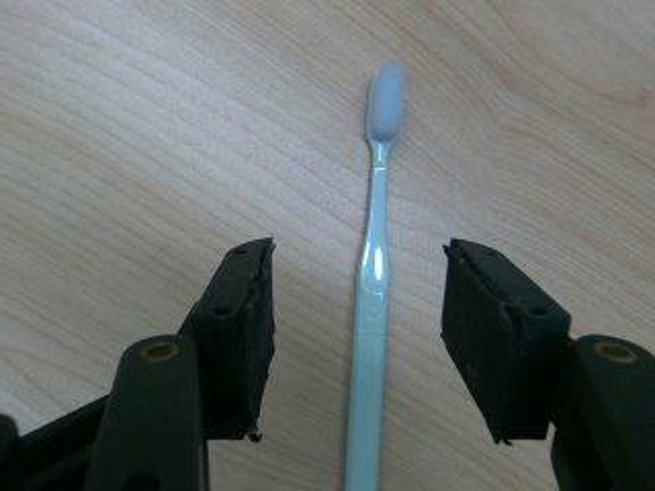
The distance from the camera to the spot at pixel (565,19) is 18.7 centimetres.
The distance from the camera to the pale green toothbrush @ (373,266) is 17.3 centimetres.
The distance from the camera to the spot at pixel (649,70) is 19.1 centimetres.
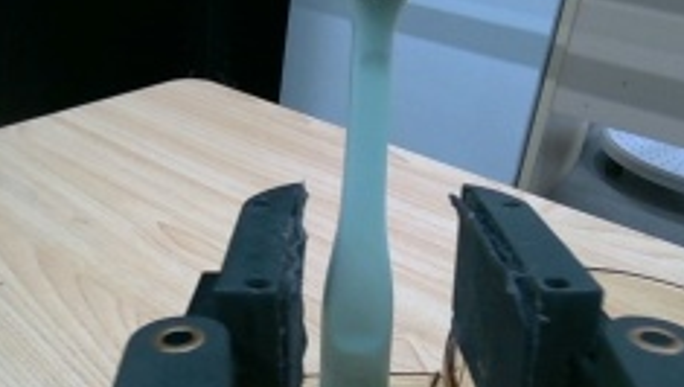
The distance from the camera to the toothbrush @ (362,210) is 8.6 centimetres.
The distance from the camera to the spot at pixel (77,321) is 24.7 centimetres.
The distance from the camera to the spot at pixel (88,59) is 144.2 centimetres.
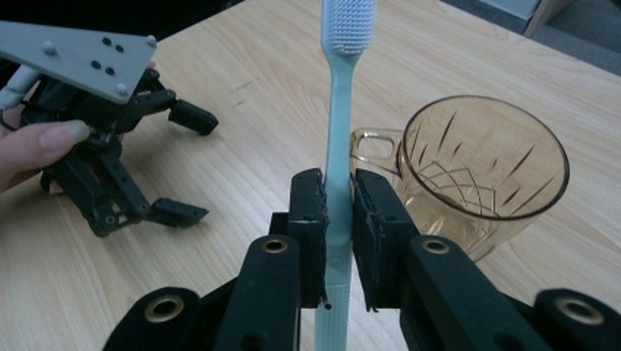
The distance from the camera to the toothbrush @ (340,110) is 10.4 centimetres.
The distance from the camera to the spot at pixel (305,84) is 33.5 centimetres.
The distance from the camera to the spot at pixel (312,21) is 40.3 centimetres.
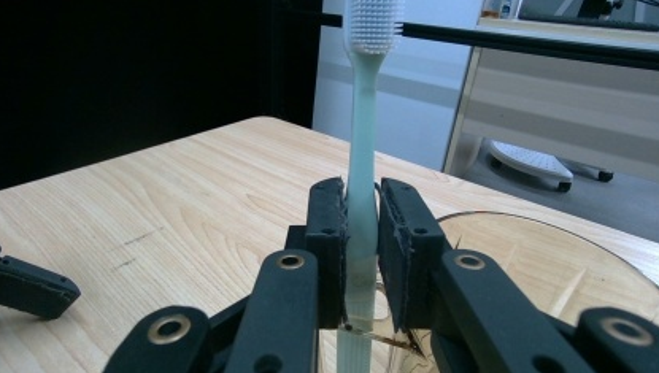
The distance from the camera to the pale green toothbrush @ (361,192) is 10.1 centimetres.
The distance from the camera to the spot at pixel (72,291) is 18.8 centimetres.
The distance from the camera to the spot at pixel (116,313) is 19.7 centimetres.
